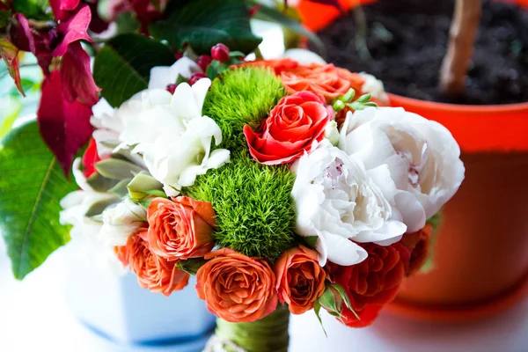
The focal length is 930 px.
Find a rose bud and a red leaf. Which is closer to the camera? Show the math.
Rose bud: at (289, 128), depth ≈ 56.6 cm
Red leaf: at (62, 121), depth ≈ 65.4 cm
Comparison: 56.6 < 65.4
Answer: rose bud
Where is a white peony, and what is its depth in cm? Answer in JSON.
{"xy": [407, 157], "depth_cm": 57.7}
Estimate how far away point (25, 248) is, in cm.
66.7
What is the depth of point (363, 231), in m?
0.55
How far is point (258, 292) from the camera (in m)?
0.55
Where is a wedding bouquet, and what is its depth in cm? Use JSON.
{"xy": [265, 188], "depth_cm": 55.7}
